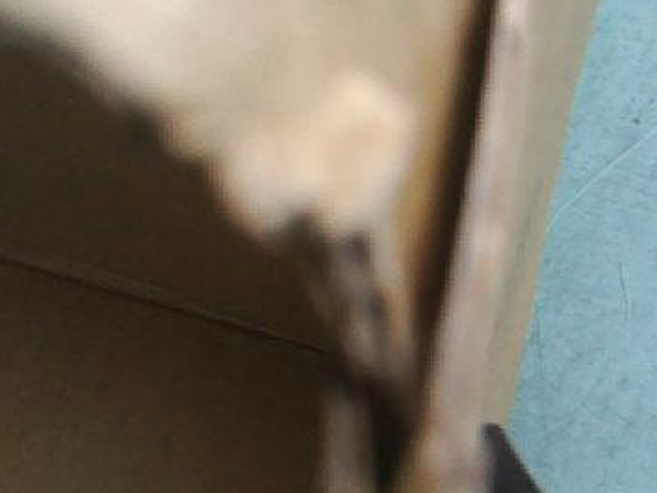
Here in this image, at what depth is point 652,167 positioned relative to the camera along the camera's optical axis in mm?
272

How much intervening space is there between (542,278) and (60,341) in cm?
13.0

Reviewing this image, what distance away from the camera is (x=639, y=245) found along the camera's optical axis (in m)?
0.260

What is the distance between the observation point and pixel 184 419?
0.732ft

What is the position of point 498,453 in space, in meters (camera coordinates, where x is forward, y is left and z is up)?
(0.107, -0.020, -0.024)

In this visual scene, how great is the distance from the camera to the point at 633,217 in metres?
0.264

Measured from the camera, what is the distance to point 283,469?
21.6 centimetres

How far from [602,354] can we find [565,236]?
1.48 inches

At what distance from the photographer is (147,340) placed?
23.4cm

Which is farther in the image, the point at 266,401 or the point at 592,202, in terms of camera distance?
the point at 592,202

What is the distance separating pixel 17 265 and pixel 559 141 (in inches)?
6.24

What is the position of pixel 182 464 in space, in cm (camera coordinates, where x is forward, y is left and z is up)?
(21.8, 3.4, -5.1)

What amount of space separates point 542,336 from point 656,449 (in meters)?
0.042

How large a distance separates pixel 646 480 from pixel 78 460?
0.456ft

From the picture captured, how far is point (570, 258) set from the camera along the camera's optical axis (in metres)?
0.260

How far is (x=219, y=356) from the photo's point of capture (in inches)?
9.08

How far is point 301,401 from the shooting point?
8.72 inches

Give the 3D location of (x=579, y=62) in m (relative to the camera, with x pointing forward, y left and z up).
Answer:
(0.291, -0.081, 0.060)

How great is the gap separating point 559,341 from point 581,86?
89 millimetres
